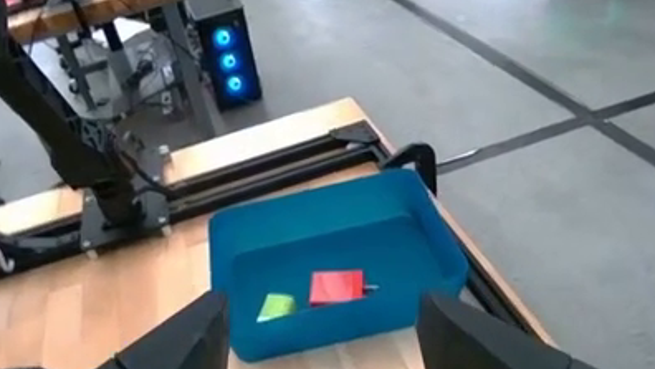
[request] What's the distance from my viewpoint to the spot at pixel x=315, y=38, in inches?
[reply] 127.7 inches.
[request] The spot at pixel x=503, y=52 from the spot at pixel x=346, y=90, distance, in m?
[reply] 0.808 meters.
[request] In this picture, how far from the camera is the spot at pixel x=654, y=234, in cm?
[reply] 172.2 centimeters.
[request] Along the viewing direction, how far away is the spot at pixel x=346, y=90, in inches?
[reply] 106.6 inches.
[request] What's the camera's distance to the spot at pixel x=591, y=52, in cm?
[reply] 267.2 centimeters.
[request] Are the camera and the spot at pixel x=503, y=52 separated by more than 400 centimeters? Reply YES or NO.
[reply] NO.
